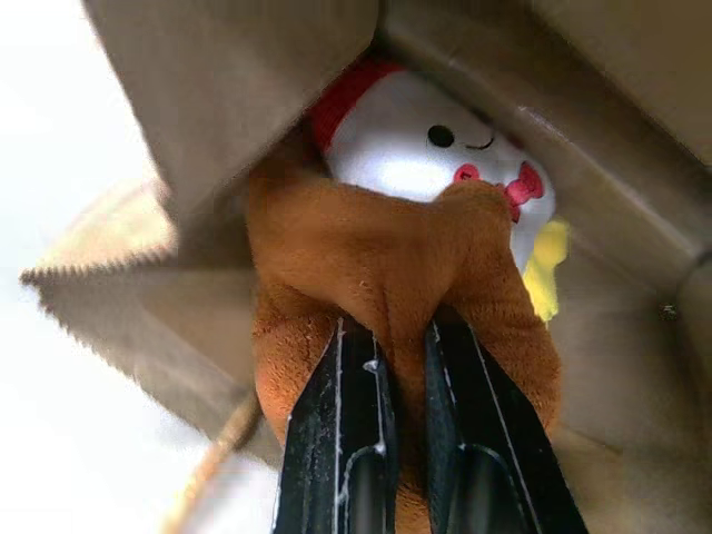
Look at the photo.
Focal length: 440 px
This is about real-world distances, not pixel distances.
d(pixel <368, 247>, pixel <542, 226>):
9.8 cm
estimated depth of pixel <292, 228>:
9.5 cm
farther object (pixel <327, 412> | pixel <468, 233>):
pixel <468, 233>
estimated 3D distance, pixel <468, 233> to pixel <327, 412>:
5.3 cm
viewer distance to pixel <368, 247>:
8.7 cm
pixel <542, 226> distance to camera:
15.8 cm
